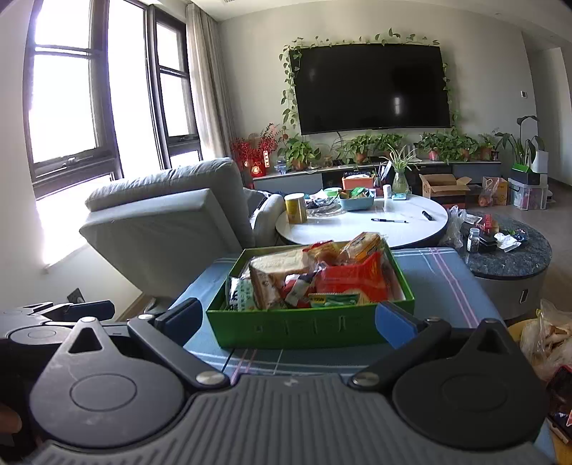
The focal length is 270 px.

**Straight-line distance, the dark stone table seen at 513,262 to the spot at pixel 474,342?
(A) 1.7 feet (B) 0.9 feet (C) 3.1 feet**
C

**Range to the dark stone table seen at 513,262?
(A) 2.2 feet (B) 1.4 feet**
A

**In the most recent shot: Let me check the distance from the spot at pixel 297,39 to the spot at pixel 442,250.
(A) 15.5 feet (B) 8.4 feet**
B

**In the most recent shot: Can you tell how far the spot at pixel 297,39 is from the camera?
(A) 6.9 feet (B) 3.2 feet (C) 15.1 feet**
A

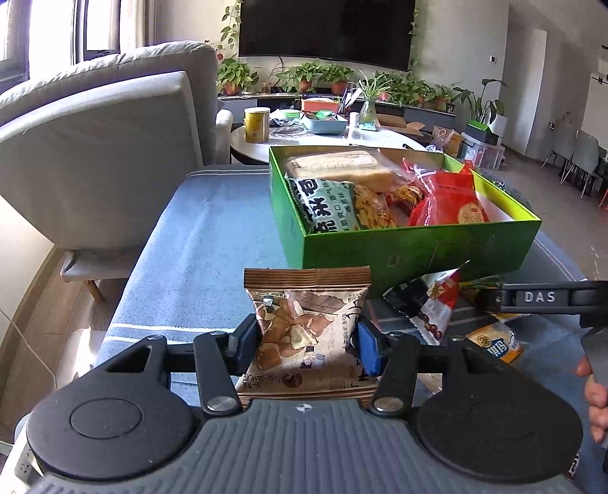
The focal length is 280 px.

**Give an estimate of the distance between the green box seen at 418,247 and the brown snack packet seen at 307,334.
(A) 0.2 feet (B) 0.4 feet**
B

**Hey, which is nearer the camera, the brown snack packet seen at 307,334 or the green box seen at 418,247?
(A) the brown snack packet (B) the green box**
A

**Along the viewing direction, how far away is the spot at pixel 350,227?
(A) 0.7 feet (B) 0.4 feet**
A

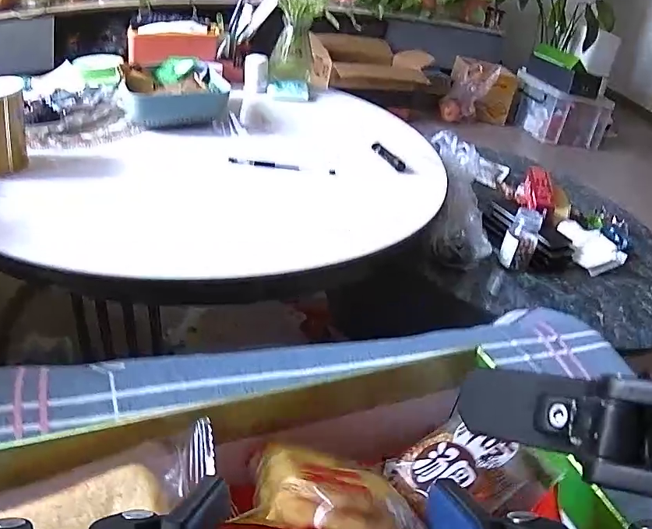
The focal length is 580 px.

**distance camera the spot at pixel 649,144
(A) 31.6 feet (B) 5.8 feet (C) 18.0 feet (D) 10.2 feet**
D

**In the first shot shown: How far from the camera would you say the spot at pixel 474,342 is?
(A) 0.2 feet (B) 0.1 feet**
A

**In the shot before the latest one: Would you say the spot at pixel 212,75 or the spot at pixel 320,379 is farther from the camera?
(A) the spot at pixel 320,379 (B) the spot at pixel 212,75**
B

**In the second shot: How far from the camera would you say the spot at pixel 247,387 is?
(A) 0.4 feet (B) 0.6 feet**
A

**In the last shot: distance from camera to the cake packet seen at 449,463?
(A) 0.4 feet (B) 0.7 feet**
B

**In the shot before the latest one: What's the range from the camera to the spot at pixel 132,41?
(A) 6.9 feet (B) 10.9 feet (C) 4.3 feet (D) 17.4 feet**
C

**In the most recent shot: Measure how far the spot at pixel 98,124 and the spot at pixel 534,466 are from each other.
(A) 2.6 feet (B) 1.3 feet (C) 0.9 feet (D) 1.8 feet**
A

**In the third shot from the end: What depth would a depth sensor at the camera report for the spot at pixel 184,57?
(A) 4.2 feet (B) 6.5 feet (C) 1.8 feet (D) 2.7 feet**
B

